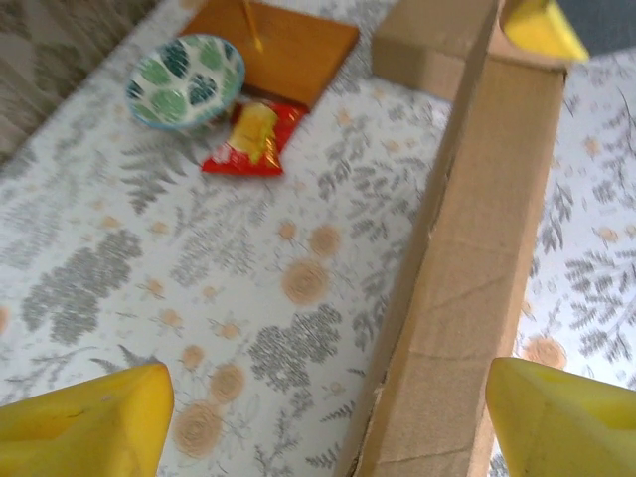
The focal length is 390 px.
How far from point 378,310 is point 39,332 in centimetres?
31.8

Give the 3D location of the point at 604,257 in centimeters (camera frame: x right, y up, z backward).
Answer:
(23.3, -1.5, -31.5)

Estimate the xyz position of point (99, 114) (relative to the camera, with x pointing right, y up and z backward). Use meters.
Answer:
(-0.268, 0.151, -0.464)

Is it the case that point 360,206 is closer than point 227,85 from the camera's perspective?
Yes

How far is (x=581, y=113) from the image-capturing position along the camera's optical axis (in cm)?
37.0

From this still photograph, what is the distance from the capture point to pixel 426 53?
359mm

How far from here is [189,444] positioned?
1.001 feet

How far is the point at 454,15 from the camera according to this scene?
36.9cm

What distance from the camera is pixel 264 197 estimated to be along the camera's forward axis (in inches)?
15.15

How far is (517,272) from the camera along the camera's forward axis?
161 millimetres

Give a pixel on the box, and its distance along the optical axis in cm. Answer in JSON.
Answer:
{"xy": [477, 278], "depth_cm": 15.9}

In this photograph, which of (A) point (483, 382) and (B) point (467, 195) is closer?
(A) point (483, 382)

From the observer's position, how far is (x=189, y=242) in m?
0.377

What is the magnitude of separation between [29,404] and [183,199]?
346mm

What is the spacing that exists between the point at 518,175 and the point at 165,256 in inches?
12.43

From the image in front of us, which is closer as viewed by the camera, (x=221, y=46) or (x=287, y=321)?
(x=287, y=321)

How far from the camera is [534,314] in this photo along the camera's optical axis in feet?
1.004

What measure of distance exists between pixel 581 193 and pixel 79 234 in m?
0.488
